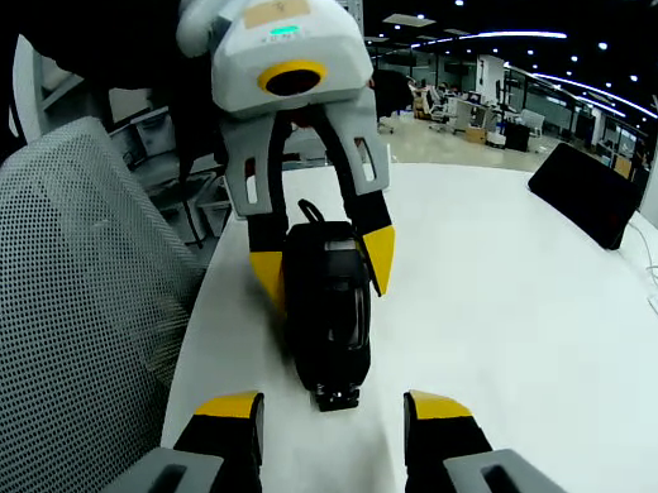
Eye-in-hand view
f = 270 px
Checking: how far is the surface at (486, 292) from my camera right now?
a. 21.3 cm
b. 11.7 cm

a

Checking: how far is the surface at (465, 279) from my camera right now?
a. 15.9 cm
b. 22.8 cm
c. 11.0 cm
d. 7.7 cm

b

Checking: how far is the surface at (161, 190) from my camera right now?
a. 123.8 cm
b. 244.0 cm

a

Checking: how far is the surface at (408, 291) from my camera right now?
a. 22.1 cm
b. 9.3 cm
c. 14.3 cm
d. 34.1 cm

a

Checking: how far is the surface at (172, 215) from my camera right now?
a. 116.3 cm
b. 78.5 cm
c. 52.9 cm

a

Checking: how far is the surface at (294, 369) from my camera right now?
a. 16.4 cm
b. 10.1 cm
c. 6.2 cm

a

